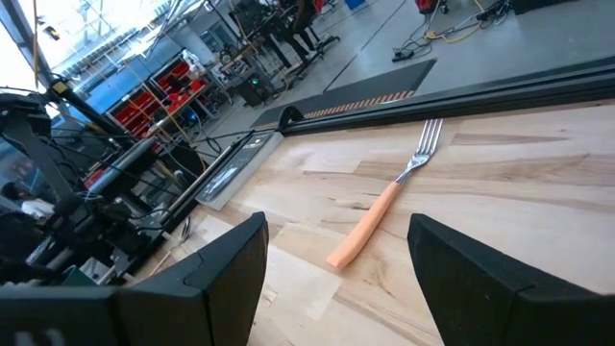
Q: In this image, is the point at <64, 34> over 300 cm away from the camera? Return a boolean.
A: true
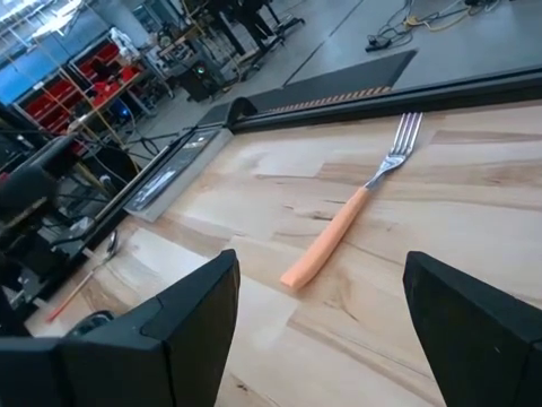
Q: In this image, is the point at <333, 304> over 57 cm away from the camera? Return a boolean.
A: false
